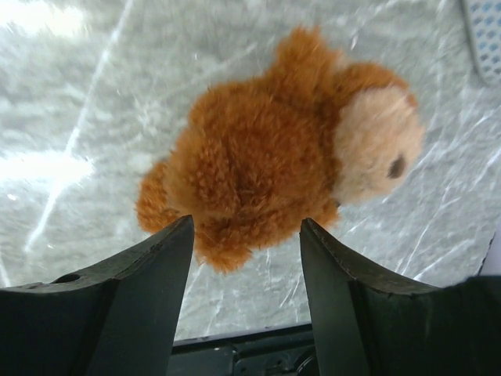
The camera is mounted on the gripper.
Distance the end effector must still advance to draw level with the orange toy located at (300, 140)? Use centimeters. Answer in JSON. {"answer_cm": 4.3}
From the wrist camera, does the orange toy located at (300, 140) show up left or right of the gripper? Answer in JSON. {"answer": "right"}
